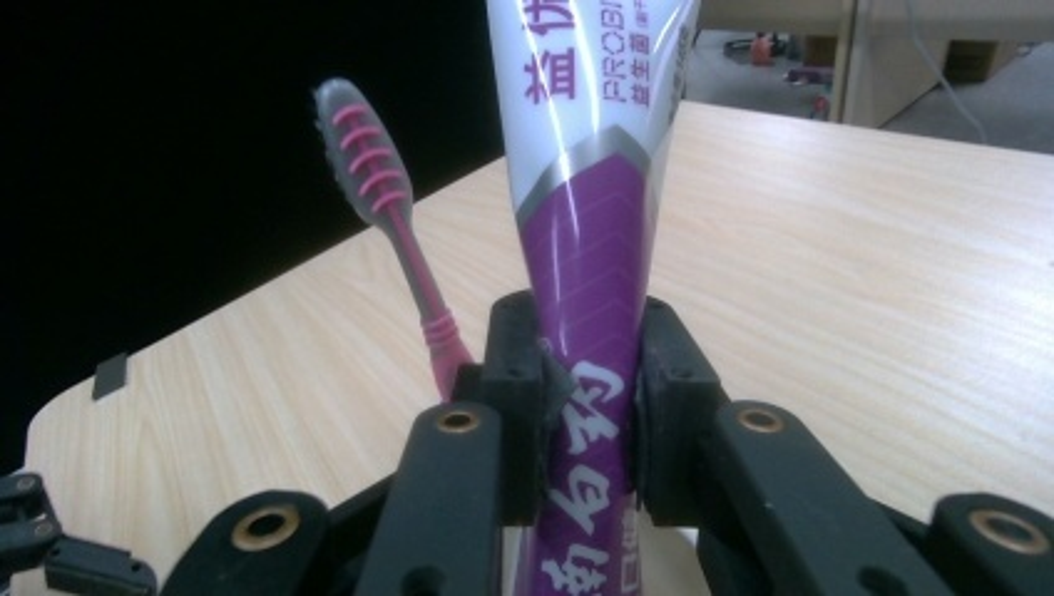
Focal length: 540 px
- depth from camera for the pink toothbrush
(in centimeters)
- 11.6 cm
